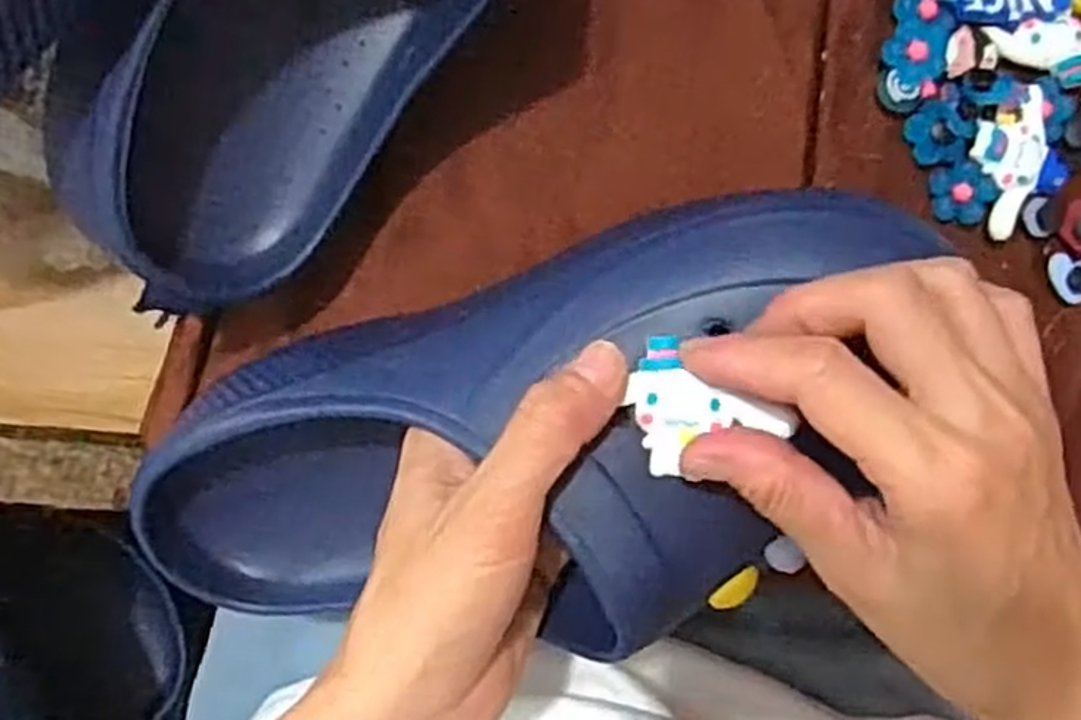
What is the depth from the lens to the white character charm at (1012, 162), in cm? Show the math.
Edges: (1041, 88), (988, 236)
True size parallel to the image plane: about 6.1 cm
Size in the image = sqrt((1041 - 988)^2 + (236 - 88)^2) = 157 px
Focal length: about 990 px
Depth = focal length * true size / size in the image = 990 * 6.1 / 157 = 38.5 cm
